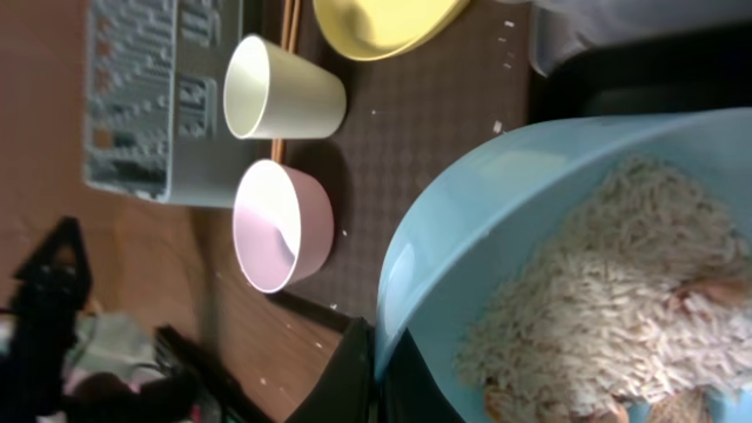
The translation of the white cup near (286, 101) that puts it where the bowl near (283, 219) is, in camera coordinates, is 2.9 cm to the left, 9.0 cm down and 11.6 cm forward.
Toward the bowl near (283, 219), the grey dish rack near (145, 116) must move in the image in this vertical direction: down.
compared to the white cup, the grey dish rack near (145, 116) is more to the left in this shot.
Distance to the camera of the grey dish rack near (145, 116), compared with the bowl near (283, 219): farther.
